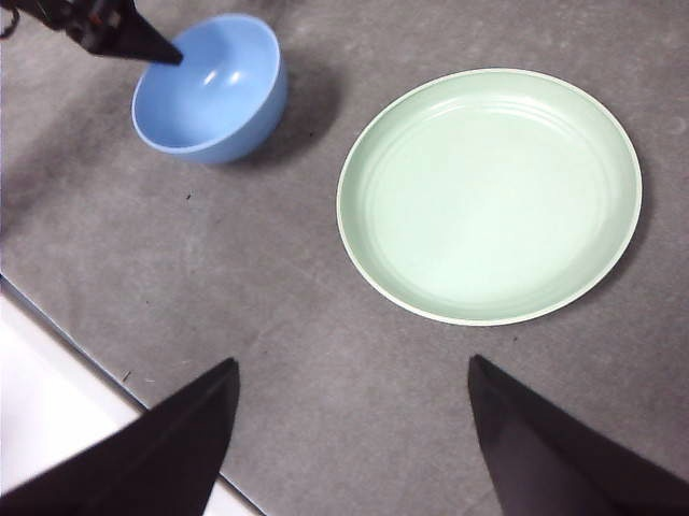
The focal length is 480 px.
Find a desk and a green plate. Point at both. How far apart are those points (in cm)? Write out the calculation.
Desk: at (270, 280), depth ≈ 37.6 cm
Green plate: at (490, 194), depth ≈ 35.0 cm
Offset across the image ≈ 17.5 cm
Depth offset = 37.6 - 35.0 = 2.6 cm
Total distance = √(offset across the image² + depth offset²) = √(17.5² + 2.6²) = 17.7 cm
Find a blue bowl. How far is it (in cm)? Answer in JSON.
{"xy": [210, 90], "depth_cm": 46.1}
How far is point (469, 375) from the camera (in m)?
0.12
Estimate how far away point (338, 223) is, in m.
0.35
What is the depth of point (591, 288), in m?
0.29
